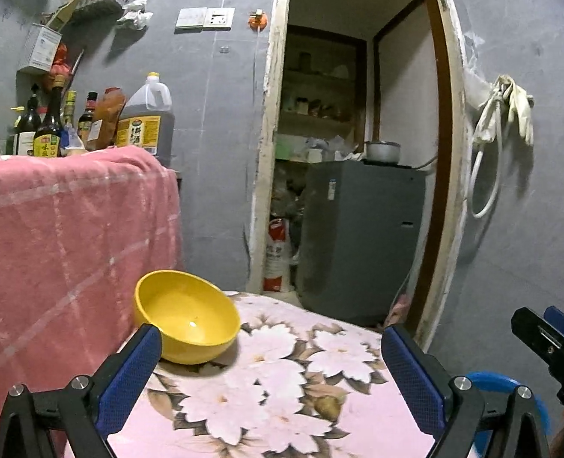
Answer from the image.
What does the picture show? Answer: Robot grippers reach over a flower-patterned table with a tilted yellow bowl on it, in a grey-walled room with bottles on the left and a doorway behind.
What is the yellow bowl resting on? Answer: The flower-patterned tablecloth.
Estimate the extra distance from the camera to point (126,110) compared with the pink flowered cloth seen at (280,408). In inches, please. Tell me briefly. Answer: Something like 9.7 in.
Range to the grey cabinet seen at (362,237), in inches? Tell me briefly. Answer: Looks like 46.3 in.
Give me the depth of point (433,342). In inches, please. Tell me briefly. Answer: Maybe 36.0 in.
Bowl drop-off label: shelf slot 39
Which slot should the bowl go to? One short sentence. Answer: The bowl should go to shelf slot 39.
From this vantage point, how far off is point (110,73), in inches? Tell me briefly. Answer: About 22.6 in from the camera.
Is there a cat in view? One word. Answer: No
